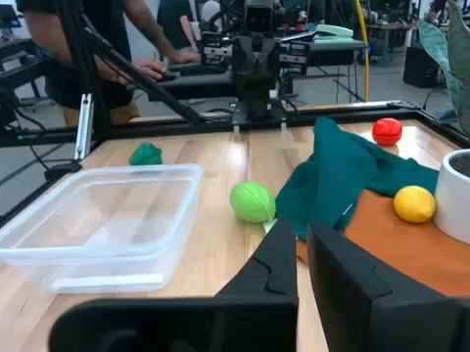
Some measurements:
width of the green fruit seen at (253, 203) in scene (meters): 0.055
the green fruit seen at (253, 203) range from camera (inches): 14.9
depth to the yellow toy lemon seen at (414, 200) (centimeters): 36.5
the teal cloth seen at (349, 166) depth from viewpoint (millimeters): 457
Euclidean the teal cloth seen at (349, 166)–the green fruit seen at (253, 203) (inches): 6.4
